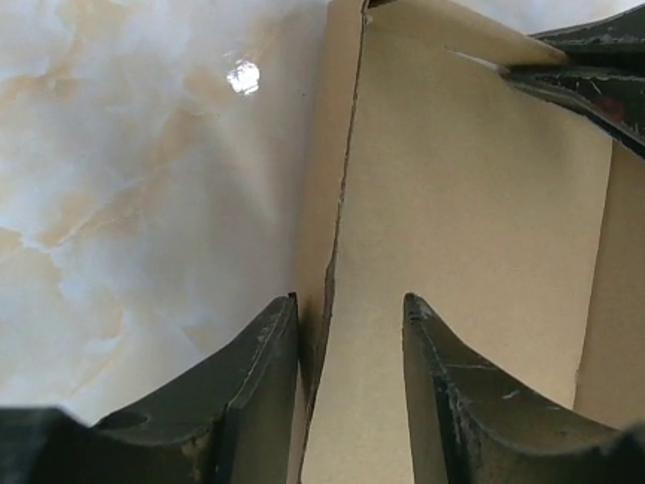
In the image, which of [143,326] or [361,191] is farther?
[361,191]

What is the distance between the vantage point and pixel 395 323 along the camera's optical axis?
0.604 feet

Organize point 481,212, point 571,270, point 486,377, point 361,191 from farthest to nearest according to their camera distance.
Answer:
point 571,270 > point 481,212 > point 361,191 > point 486,377

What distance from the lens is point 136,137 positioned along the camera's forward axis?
0.481 ft

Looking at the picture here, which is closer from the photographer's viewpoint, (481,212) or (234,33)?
(234,33)

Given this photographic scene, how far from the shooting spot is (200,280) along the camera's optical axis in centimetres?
15.8

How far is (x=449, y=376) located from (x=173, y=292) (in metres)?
0.09

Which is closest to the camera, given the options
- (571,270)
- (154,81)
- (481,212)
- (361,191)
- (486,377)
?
(486,377)

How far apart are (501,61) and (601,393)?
0.430ft

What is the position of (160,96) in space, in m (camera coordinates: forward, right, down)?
(0.148, -0.041, -0.037)

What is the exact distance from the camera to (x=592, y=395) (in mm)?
221

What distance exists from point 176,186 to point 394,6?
7.5 cm

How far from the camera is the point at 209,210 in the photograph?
0.16 m

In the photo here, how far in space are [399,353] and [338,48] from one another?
0.10 m

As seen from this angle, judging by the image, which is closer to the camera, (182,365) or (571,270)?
(182,365)

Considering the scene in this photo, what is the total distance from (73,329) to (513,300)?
0.468 feet

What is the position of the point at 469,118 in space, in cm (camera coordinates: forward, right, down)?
(18.8, 4.8, -4.1)

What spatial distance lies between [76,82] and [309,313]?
0.08 metres

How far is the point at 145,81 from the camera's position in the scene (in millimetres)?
146

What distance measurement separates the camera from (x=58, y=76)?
0.452 feet

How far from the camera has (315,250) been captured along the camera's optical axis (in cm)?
15.7

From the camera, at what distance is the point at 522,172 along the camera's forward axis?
0.20 meters

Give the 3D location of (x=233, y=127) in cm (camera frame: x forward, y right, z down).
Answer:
(15.7, -2.4, -3.1)
